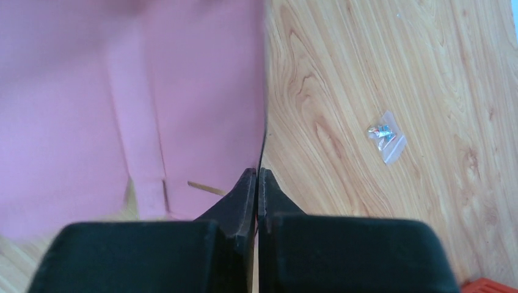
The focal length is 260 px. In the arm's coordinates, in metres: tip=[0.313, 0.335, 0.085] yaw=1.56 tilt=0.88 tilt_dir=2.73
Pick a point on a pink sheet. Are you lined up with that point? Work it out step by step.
Pink sheet: at (132, 74)
Spot straight below the gripper: (216, 162)
Error right in the image: about -0.057 m
Error up in the image: about 0.063 m
Image right, in the arm's axes = (cos(yaw), sin(yaw)) = (cos(1.56), sin(1.56)) = (0.011, 1.000)
Image up, in the arm's axes = (-sin(yaw), cos(yaw)) = (-1.000, 0.011)
Move = error right * image right + error up * image up = -0.057 * (0.011, 1.000) + 0.063 * (-1.000, 0.011) = (-0.064, -0.056) m
New position = tip + move = (0.313, 0.335) + (-0.064, -0.056) = (0.249, 0.279) m
Distance to move = sqrt((-0.064)^2 + (-0.056)^2) = 0.085 m
Lined up (within 0.02 m)? 0.085 >= 0.02, so no
